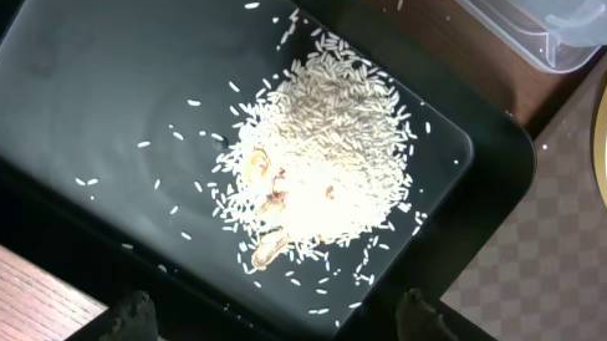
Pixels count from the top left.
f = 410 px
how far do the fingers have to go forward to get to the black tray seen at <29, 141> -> 13.2 centimeters
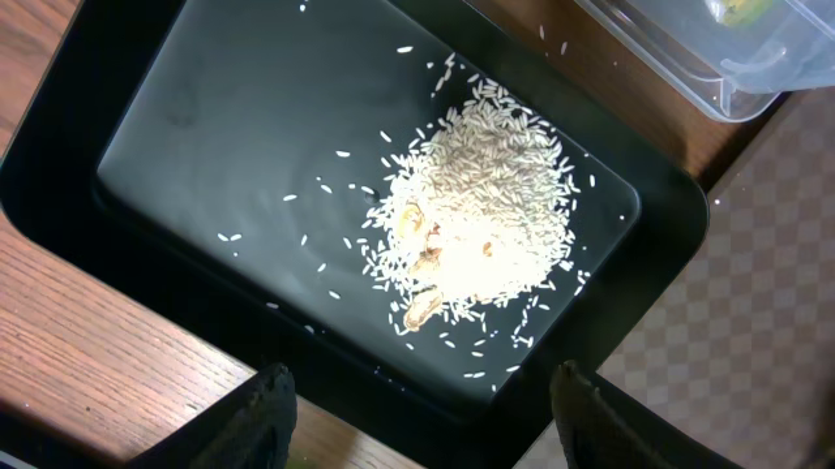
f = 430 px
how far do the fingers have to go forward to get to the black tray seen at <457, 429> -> 10.1 centimeters
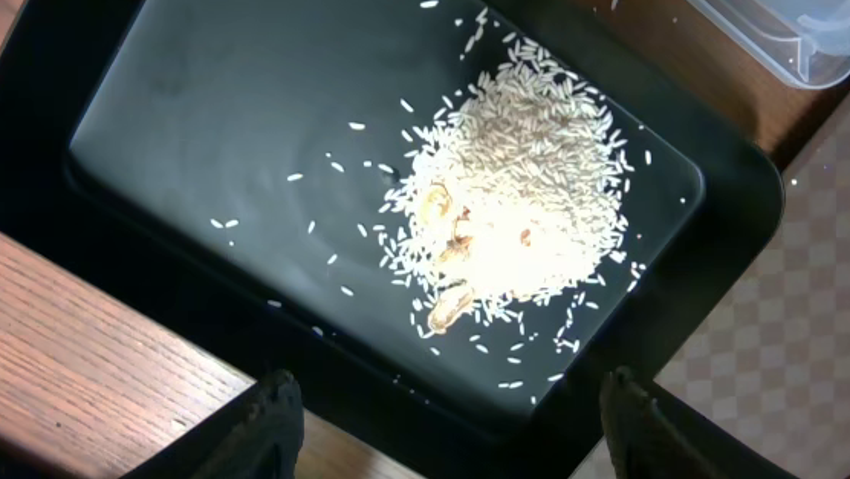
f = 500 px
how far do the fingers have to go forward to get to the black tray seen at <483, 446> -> 10.1 centimeters
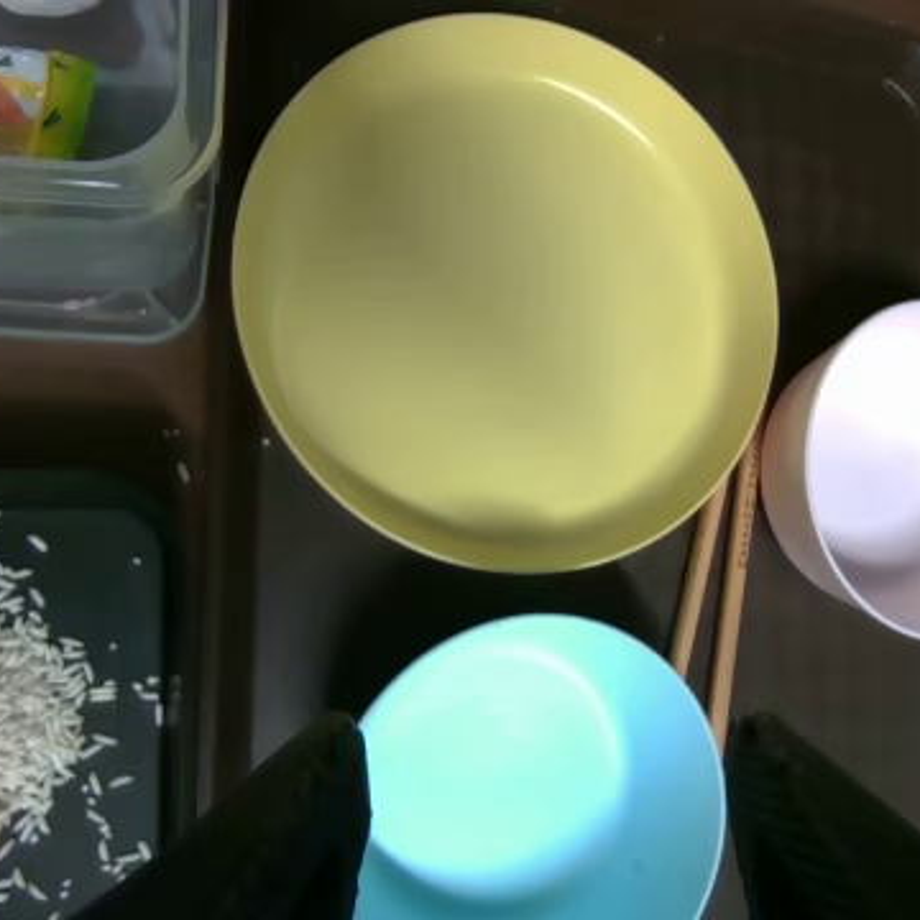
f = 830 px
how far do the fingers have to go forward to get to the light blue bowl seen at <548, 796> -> 13.1 centimeters
